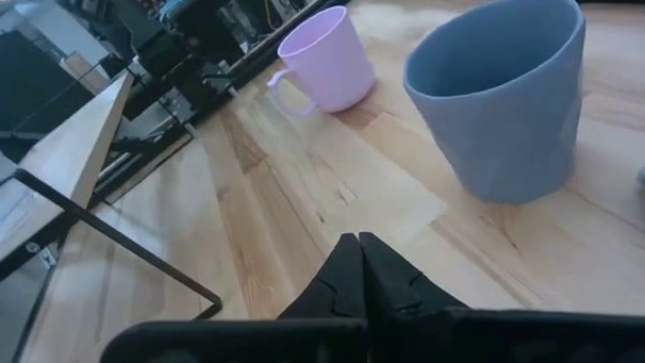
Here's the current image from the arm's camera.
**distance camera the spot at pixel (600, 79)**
about 25.1 centimeters

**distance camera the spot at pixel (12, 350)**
about 45.0 centimeters

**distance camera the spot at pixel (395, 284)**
about 7.0 centimeters

